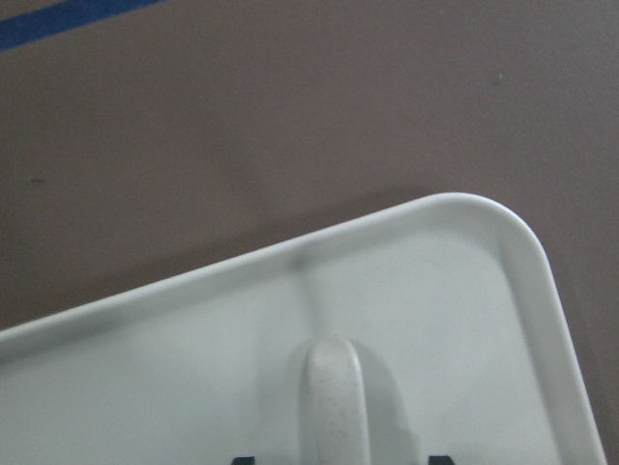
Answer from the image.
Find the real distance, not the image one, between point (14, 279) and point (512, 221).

16.8 cm.

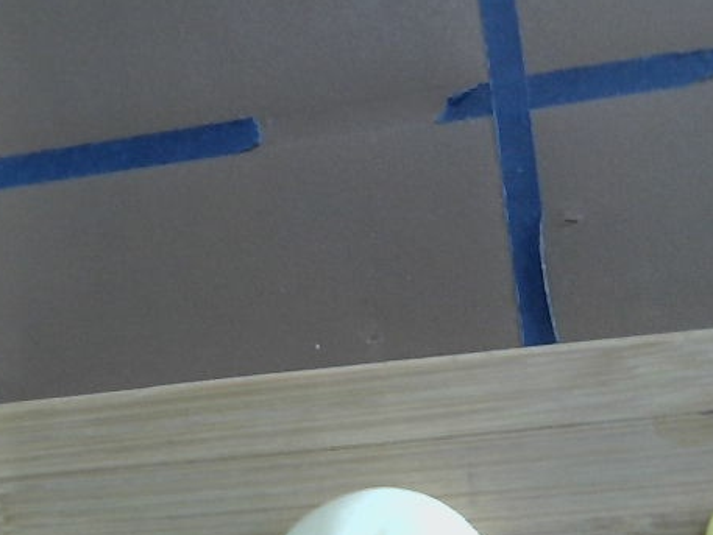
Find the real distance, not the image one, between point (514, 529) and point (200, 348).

9.8 cm.

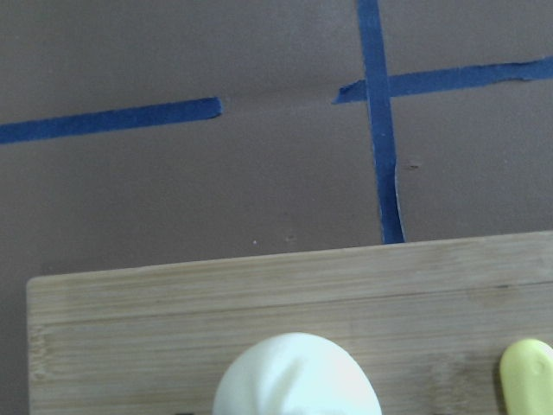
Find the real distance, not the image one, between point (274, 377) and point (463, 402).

7.5 cm.

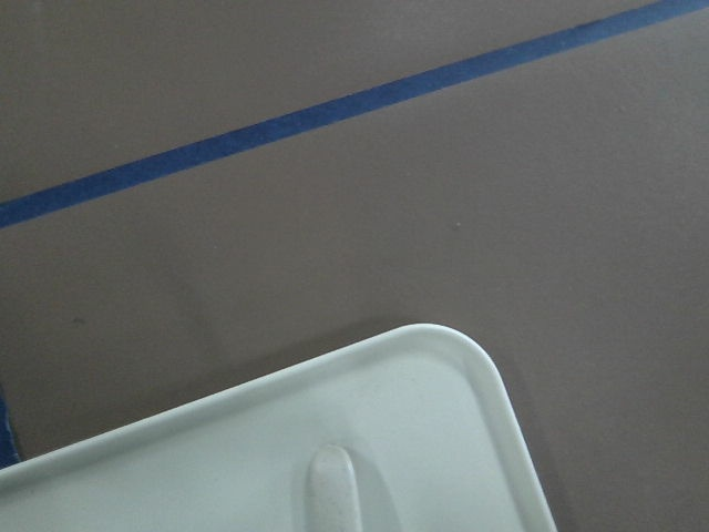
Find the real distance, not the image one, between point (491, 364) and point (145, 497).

13.9 cm.

